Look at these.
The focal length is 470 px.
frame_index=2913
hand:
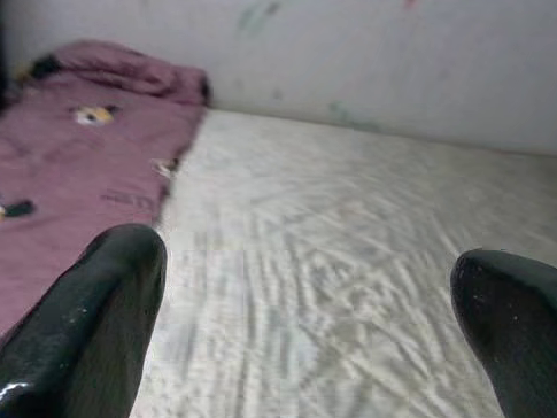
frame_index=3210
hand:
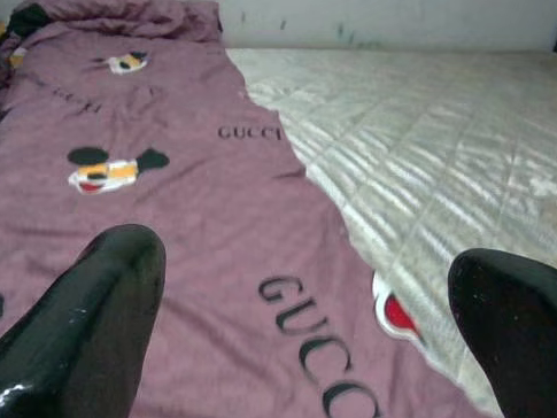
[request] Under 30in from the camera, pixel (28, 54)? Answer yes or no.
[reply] No
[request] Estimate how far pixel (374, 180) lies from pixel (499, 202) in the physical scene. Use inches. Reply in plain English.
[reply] Around 7in, point to point.
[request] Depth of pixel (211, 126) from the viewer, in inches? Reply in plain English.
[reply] Pixel (211, 126) sits about 30in away.
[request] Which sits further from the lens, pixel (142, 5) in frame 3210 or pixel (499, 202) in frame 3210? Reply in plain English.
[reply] Pixel (142, 5) in frame 3210, by depth.
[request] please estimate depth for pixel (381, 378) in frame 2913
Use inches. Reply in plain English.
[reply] Roughly 23in.
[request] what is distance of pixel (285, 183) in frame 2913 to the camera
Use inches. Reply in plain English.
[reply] I'd estimate 41in.
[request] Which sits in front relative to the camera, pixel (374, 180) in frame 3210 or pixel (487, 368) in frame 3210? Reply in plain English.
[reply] The closer one is pixel (487, 368) in frame 3210.
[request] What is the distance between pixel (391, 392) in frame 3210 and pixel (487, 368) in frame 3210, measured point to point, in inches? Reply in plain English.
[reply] Around 11in, point to point.
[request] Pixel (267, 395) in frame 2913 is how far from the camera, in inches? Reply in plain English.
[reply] Roughly 21in.
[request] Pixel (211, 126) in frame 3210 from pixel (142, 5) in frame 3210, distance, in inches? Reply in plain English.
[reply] That's roughly 22in.
